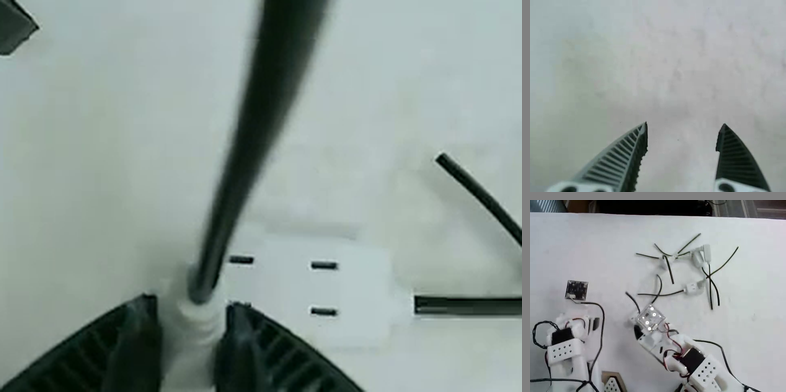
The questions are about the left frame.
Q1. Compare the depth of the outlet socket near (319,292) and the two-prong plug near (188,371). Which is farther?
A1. outlet socket

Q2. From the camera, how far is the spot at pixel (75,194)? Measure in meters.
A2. 0.214

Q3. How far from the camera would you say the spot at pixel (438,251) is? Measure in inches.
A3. 8.7

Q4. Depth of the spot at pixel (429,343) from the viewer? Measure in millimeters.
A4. 208

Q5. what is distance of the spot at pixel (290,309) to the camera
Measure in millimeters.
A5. 193

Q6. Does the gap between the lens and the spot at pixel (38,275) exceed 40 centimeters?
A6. no

